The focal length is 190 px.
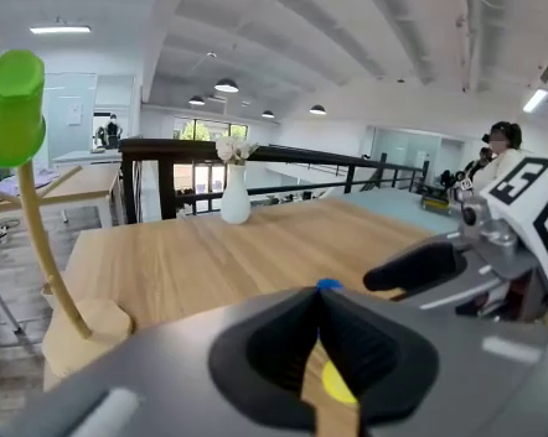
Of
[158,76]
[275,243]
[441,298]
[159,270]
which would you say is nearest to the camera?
[441,298]

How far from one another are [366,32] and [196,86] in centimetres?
547.7

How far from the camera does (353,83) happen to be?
4.856m

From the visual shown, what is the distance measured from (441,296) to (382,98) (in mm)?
6550

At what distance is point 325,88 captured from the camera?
18.668 ft

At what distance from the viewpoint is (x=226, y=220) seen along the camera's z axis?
639 mm

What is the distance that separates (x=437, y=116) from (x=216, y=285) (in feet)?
20.212

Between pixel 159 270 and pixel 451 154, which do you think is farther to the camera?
pixel 451 154

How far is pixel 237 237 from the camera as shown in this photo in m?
0.568

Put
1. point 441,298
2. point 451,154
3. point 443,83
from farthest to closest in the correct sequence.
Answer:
point 451,154, point 443,83, point 441,298

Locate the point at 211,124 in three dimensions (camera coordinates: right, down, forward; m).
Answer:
(-2.304, -3.226, 6.093)

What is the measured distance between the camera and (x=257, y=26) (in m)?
2.940

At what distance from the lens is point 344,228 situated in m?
0.681

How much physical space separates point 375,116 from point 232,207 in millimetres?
6182

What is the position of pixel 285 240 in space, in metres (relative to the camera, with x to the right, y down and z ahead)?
(0.035, 0.068, 0.569)

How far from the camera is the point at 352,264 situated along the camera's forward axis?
0.465 meters

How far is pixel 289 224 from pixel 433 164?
6.788 meters

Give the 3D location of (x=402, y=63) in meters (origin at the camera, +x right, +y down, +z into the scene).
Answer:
(3.114, -3.940, 3.051)

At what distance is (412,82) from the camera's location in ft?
11.738

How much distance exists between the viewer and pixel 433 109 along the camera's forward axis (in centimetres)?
344.1

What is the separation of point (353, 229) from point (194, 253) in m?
0.551

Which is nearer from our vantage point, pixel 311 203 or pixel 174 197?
pixel 174 197

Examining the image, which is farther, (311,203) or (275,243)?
(311,203)
